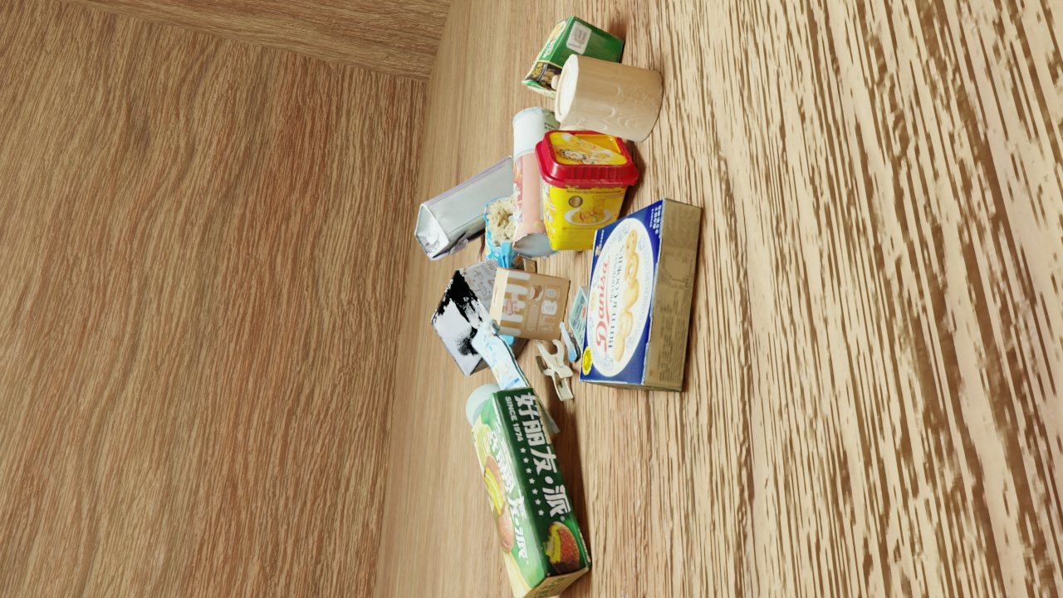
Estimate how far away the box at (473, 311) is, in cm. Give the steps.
Edges: (454, 271), (488, 366)
Physical span across the view ~ 17.2 cm
Span in the image = sqrt((488 - 454)**2 + (366 - 271)**2) = 101 px
Focal length ~ 760 px
Depth = focal length * physical span / span in the image = 760 * 17.2 / 101 = 129.4 cm
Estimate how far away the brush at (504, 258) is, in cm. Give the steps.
Edges: (496, 199), (507, 344)
Physical span across the view ~ 23.1 cm
Span in the image = sqrt((507 - 496)**2 + (344 - 199)**2) = 145 px
Depth = focal length * physical span / span in the image = 760 * 23.1 / 145 = 121.1 cm
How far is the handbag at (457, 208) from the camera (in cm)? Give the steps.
Edges: (415, 236), (513, 182)
Physical span across the view ~ 20.4 cm
Span in the image = sqrt((513 - 415)**2 + (236 - 182)**2) = 112 px
Depth = focal length * physical span / span in the image = 760 * 20.4 / 112 = 138.4 cm
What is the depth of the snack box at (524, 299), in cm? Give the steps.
Edges: (491, 299), (565, 312)
Physical span across the view ~ 11.0 cm
Span in the image = sqrt((565 - 491)**2 + (312 - 299)**2) = 75 px
Depth = focal length * physical span / span in the image = 760 * 11.0 / 75 = 111.5 cm
